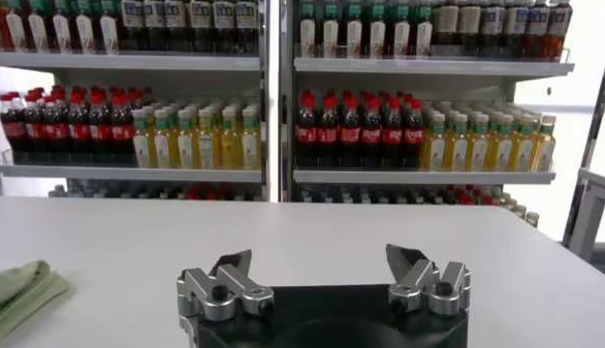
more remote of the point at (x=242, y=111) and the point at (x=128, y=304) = the point at (x=242, y=111)
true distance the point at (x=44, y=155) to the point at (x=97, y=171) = 20.2 cm
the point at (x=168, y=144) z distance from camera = 114.1 cm
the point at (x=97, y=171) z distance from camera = 114.5 cm
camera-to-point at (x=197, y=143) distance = 114.5 cm
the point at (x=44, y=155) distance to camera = 117.3 cm
